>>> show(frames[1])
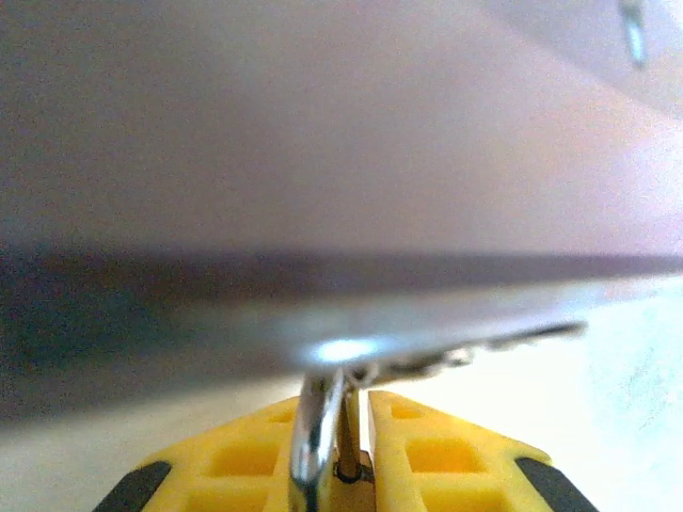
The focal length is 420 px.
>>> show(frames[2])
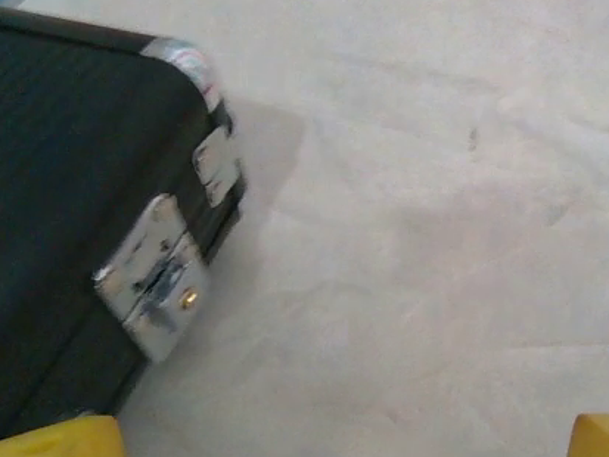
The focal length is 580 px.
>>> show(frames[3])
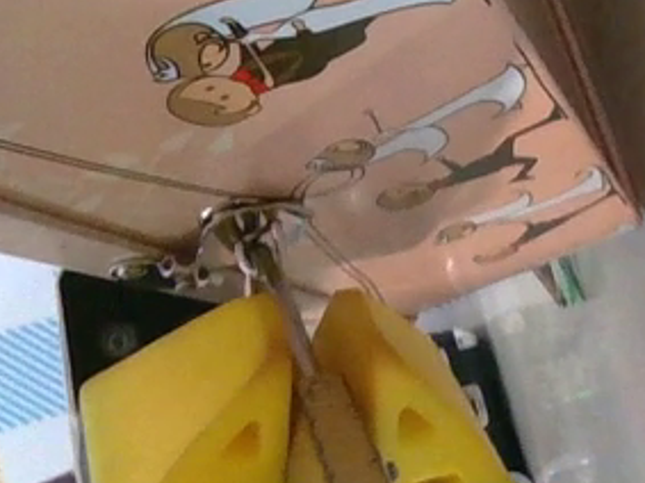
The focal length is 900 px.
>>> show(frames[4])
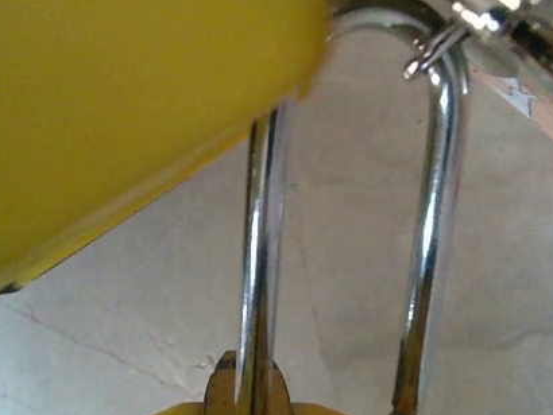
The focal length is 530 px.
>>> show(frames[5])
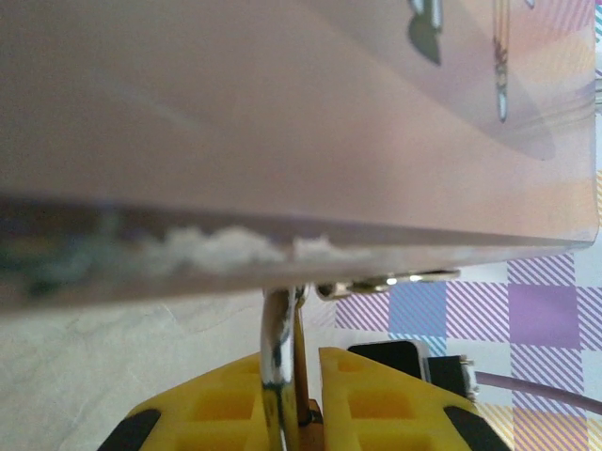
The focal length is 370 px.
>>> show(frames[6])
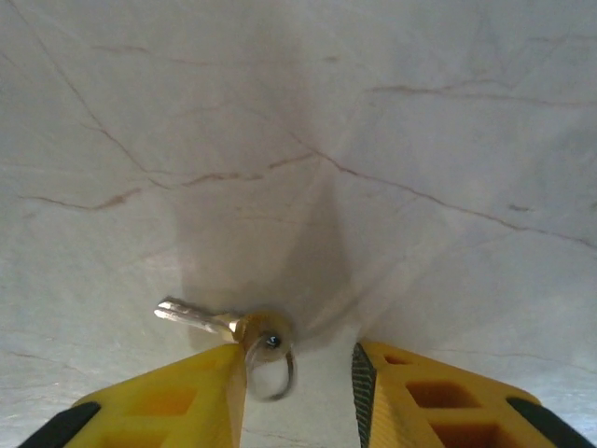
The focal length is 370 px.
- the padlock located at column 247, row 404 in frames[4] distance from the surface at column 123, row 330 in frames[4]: 82 millimeters.
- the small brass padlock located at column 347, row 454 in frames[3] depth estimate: 107 millimeters.
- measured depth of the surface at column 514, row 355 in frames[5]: 536 millimeters.
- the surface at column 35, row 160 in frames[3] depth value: 129 millimeters.
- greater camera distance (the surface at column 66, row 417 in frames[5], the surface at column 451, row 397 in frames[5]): The surface at column 66, row 417 in frames[5].
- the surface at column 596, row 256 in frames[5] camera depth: 531 millimeters.
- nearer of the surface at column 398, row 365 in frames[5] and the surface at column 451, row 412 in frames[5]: The surface at column 451, row 412 in frames[5].
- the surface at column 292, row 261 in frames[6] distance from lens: 84 millimeters.
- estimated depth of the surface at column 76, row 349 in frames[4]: 148 millimeters.
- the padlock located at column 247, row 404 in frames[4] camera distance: 69 millimeters.
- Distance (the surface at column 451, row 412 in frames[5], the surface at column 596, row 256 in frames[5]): 625 millimeters.
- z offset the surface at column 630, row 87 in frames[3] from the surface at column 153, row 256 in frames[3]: 67 millimeters.
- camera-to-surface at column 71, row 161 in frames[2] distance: 124 millimeters.
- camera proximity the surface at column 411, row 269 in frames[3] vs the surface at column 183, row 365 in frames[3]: The surface at column 183, row 365 in frames[3].
